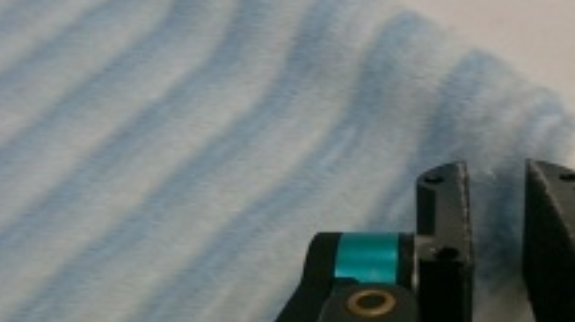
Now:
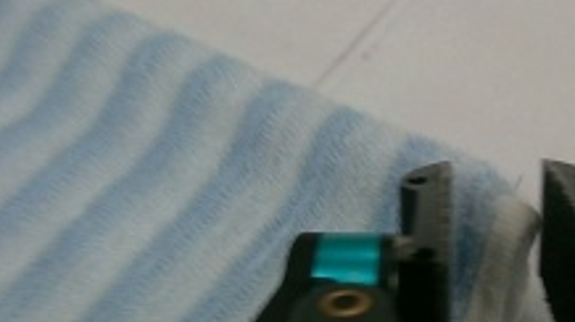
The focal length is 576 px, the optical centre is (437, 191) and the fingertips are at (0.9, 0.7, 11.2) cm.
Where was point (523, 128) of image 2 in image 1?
out of view
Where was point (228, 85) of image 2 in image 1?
out of view
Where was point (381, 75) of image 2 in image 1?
out of view
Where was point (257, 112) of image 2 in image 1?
[325, 3]
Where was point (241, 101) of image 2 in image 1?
out of view
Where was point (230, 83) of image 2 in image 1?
out of view
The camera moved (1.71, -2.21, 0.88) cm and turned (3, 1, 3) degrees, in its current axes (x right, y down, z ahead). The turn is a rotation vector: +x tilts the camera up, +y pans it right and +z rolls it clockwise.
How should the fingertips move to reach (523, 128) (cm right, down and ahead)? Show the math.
In image 1: out of view, so can't triangulate
Depth by eye: about 13.8 cm
Right of the camera = (x - centre x) * depth / focal length = (523 - 437) * 13.8 / 576 = 2.1 cm
Down from the camera = (y - centre y) * depth / focal length = (128 - 191) * 13.8 / 576 = -1.5 cm
Offset = (right, down, depth) - fingertips = (2.1, -1.5, 13.8) - (0.9, 0.7, 11.2) = (1.2, -2.2, 2.6) cm
Between the fingers? no
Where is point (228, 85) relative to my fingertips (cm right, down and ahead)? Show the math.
In image 1: out of view, so can't triangulate
Depth by eye: about 14.1 cm
Right of the camera = (x - centre x) * depth / focal length = (228 - 437) * 14.1 / 576 = -5.1 cm
Down from the camera = (y - centre y) * depth / focal length = (85 - 191) * 14.1 / 576 = -2.6 cm
Offset = (right, down, depth) - fingertips = (-5.1, -2.6, 14.1) - (0.9, 0.7, 11.2) = (-6.0, -3.3, 2.9) cm
Between the fingers? no
